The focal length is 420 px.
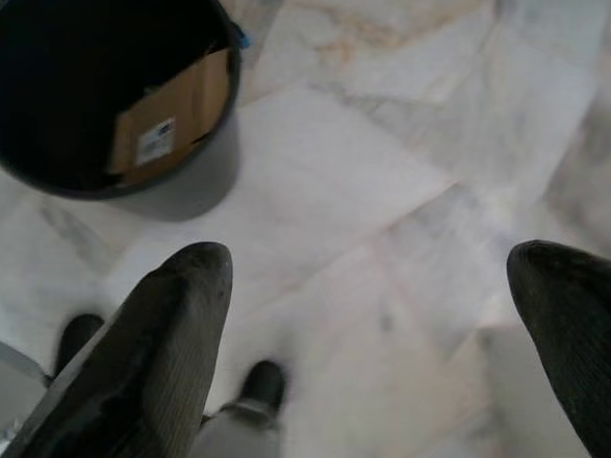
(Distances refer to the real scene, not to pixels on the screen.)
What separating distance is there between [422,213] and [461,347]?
0.233 m

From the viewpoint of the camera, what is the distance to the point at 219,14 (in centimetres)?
47.2

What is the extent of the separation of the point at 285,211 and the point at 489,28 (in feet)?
1.693

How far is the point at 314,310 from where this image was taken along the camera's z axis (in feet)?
2.299

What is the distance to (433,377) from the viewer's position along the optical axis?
0.703 m

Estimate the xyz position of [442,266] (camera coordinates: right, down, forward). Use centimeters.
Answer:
(23.4, 6.4, 72.2)

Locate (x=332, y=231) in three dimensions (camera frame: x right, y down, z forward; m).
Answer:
(0.045, 0.003, 0.717)

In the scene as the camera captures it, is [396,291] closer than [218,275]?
No

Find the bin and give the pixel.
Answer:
[91,82]

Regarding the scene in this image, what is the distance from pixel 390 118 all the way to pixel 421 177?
11.8 centimetres

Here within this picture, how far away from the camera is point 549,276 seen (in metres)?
0.082

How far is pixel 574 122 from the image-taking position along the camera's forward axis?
0.776m

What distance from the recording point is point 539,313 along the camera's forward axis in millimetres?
87

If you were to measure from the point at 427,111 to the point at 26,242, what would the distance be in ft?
2.341

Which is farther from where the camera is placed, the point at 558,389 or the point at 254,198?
the point at 254,198

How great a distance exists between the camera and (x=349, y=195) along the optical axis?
0.726 metres

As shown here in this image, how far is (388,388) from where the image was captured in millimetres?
697

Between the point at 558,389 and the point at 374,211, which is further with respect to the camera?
the point at 374,211
